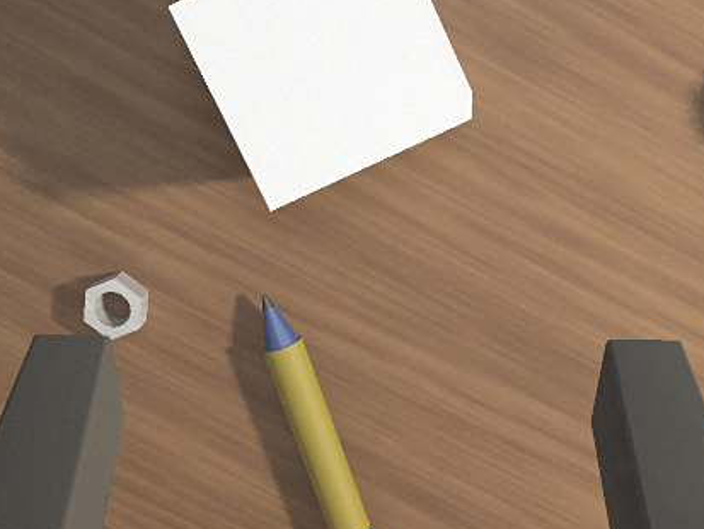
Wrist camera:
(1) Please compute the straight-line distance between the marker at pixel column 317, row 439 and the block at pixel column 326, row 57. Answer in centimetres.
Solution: 14.3 cm
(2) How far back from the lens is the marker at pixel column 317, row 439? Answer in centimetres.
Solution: 43.3 cm
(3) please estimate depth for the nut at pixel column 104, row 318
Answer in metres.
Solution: 0.438 m
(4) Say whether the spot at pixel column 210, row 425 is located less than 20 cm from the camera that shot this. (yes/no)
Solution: no
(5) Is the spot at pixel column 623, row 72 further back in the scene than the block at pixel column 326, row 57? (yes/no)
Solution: yes
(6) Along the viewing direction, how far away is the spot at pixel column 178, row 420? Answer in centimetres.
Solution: 45.1 cm
